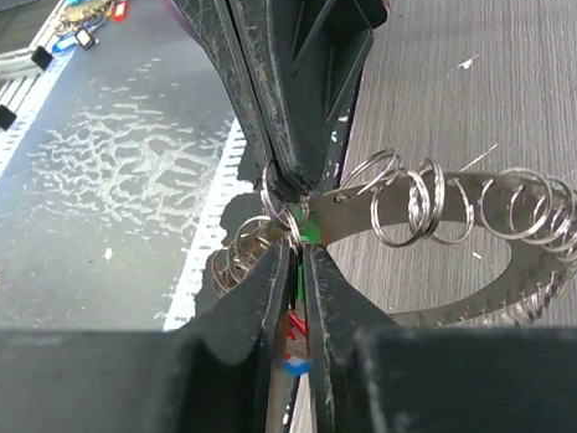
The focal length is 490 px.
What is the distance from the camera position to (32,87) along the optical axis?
0.72m

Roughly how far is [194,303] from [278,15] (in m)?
0.31

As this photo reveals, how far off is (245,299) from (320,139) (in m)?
0.07

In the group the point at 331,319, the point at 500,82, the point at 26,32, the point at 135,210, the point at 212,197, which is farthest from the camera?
the point at 26,32

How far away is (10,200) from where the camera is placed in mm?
594

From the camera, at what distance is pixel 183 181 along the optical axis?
49.3 cm

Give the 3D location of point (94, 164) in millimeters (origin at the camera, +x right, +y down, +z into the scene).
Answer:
(-223, -60, 565)

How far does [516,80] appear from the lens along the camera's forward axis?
40.2 cm

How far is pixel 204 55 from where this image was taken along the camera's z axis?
1.940ft

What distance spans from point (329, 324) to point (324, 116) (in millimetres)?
94

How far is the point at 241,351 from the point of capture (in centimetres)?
7.0

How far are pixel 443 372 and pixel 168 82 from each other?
605mm

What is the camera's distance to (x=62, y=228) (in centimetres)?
52.9

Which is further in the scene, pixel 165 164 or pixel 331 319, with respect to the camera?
pixel 165 164

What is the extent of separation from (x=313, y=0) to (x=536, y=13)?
35.6 centimetres

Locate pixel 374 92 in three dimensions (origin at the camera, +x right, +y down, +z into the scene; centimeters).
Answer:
(8.2, -11.8, 45.8)

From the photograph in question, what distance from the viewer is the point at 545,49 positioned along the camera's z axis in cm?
40.6

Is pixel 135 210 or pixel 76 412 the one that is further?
pixel 135 210

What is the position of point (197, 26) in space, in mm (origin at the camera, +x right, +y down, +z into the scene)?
(-28, -59, 149)

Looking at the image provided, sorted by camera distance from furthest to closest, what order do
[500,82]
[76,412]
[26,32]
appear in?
[26,32]
[500,82]
[76,412]

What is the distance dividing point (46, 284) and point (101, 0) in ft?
1.61

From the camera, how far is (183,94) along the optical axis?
1.859 ft
